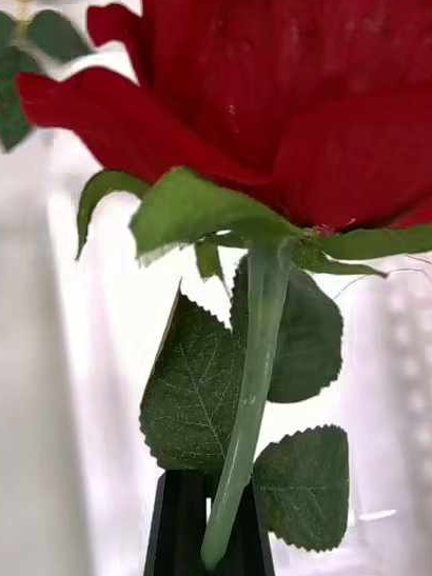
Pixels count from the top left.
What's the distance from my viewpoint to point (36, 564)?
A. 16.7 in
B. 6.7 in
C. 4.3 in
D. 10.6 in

D

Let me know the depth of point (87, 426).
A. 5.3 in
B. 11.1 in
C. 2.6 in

B

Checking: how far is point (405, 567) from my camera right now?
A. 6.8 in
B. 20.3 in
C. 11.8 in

C

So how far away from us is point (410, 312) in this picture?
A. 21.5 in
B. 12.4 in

B

